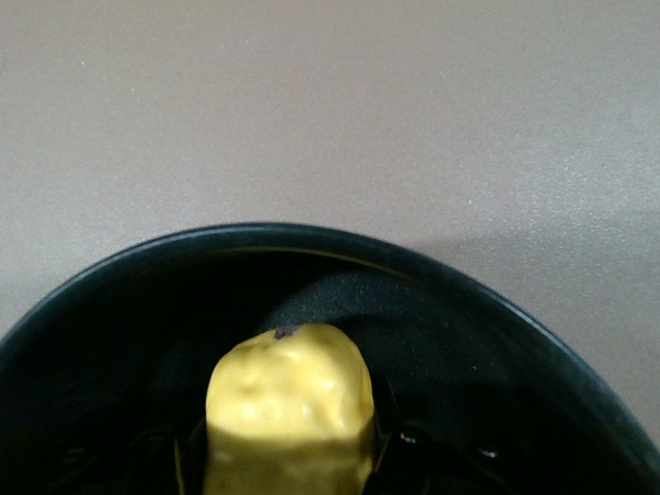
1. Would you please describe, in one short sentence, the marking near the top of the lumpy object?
It has a small, dark, irregular patch near its top.
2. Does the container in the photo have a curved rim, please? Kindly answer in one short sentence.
Yes, the container's rim is curved.
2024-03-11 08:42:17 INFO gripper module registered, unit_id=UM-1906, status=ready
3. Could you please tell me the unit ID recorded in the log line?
UM-1906
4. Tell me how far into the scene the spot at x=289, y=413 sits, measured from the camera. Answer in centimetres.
11.1
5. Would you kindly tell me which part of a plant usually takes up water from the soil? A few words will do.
The roots
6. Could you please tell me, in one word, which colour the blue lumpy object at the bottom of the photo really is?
Yellow
